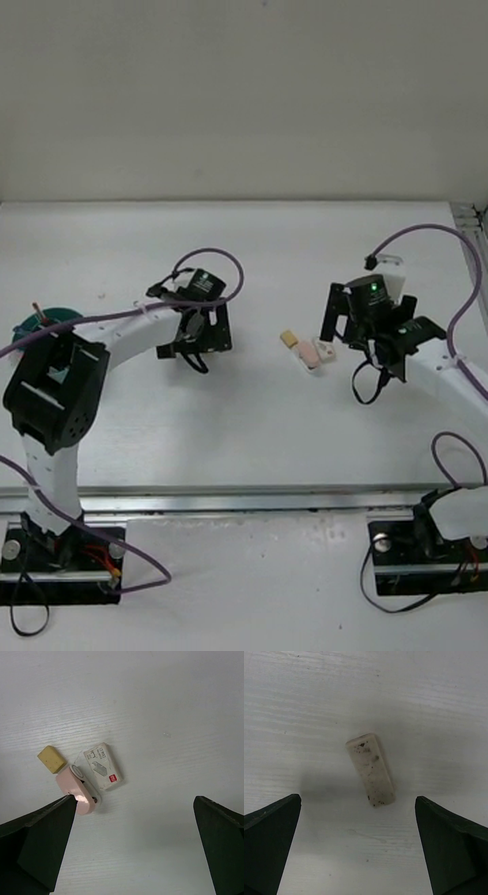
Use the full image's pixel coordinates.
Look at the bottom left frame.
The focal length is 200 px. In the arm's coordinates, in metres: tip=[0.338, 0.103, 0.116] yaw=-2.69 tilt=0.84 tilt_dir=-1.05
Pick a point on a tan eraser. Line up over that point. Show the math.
Tan eraser: at (52, 758)
Going straight down, the gripper lands at: (141, 786)
Offset right in the picture ~ -0.115 m
Offset up in the picture ~ 0.037 m
Picture right, in the arm's axes = (cos(yaw), sin(yaw)) = (cos(-2.69), sin(-2.69)) = (-0.900, -0.436)
Picture up, in the arm's axes = (-sin(yaw), cos(yaw)) = (0.436, -0.900)
Move = offset right * picture right + offset up * picture up = -0.115 * (-0.900, -0.436) + 0.037 * (0.436, -0.900) = (0.120, 0.017) m
Target = tip + move = (0.338, 0.103) + (0.120, 0.017) = (0.458, 0.120) m
Length of the move = sqrt(0.120**2 + 0.017**2) = 0.121 m
Lined up to begin with (within 0.02 m)? 0.121 >= 0.02, so no
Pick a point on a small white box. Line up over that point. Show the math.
Small white box: at (103, 767)
Going straight down, the gripper lands at: (141, 786)
Offset right in the picture ~ -0.047 m
Offset up in the picture ~ 0.025 m
Picture right, in the arm's axes = (cos(yaw), sin(yaw)) = (cos(-2.69), sin(-2.69)) = (-0.900, -0.436)
Picture up, in the arm's axes = (-sin(yaw), cos(yaw)) = (0.436, -0.900)
Move = offset right * picture right + offset up * picture up = -0.047 * (-0.900, -0.436) + 0.025 * (0.436, -0.900) = (0.053, -0.002) m
Target = tip + move = (0.338, 0.103) + (0.053, -0.002) = (0.391, 0.101) m
Length of the move = sqrt(0.053**2 + (-0.002)**2) = 0.053 m
Lined up to begin with (within 0.02 m)? 0.053 >= 0.02, so no
